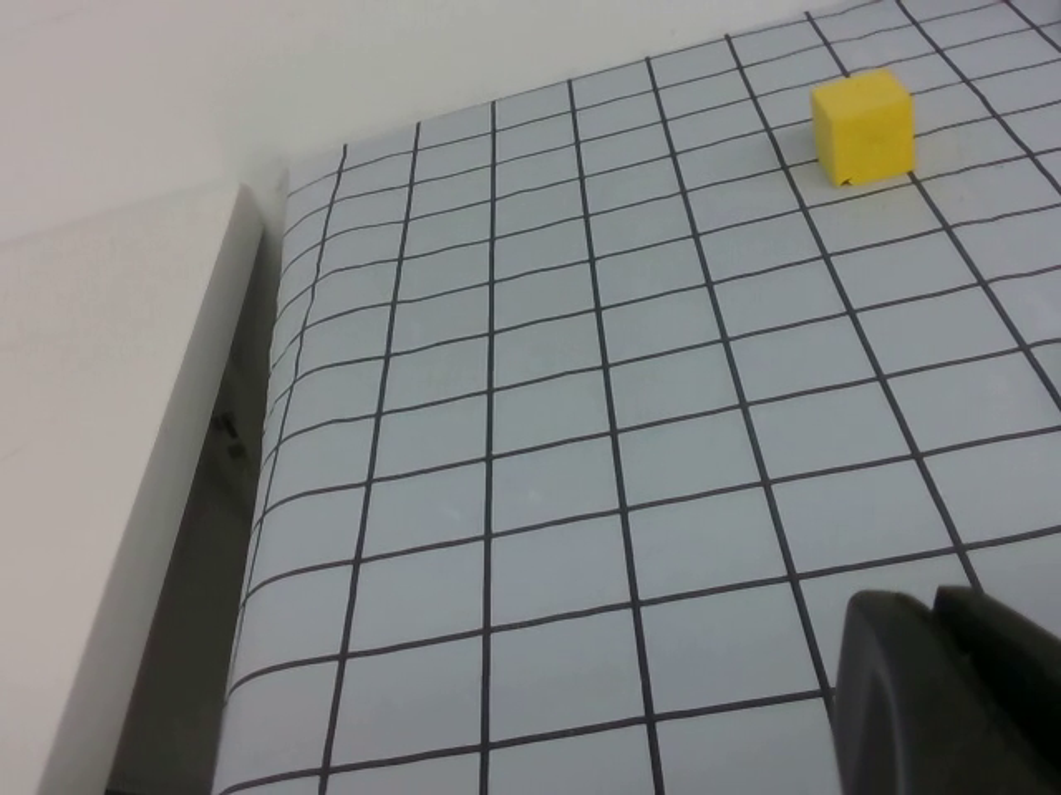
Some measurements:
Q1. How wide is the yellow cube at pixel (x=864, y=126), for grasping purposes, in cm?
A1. about 4cm

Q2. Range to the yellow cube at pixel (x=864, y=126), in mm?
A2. about 440mm

